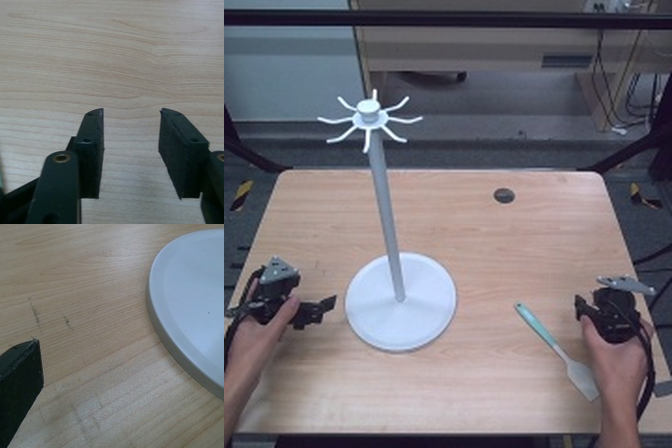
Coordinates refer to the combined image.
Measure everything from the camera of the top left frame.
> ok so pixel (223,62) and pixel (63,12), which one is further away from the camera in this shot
Pixel (63,12) is the farther one.
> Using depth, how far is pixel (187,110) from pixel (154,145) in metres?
About 0.04m.
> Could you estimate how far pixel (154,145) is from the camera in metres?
About 0.14m from the camera.
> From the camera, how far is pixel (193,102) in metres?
Depth: 0.16m.
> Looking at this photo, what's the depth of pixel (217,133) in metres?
The depth is 0.15m.
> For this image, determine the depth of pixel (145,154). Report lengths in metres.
It's about 0.14m away.
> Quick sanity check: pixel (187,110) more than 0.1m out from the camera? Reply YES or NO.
YES
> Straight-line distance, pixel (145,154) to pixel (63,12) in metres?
They're about 0.18m apart.
